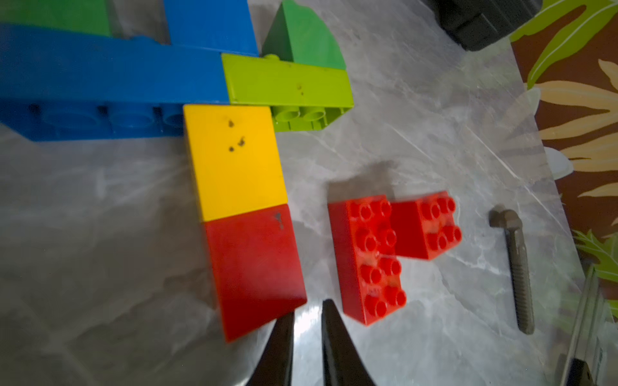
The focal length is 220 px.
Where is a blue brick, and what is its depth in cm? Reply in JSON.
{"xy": [211, 24], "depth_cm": 8.2}
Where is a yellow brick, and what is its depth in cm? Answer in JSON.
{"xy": [230, 133], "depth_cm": 8.0}
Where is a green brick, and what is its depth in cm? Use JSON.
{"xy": [301, 41], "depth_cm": 10.2}
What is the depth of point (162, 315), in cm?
8.9
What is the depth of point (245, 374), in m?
0.100
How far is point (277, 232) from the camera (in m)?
0.084
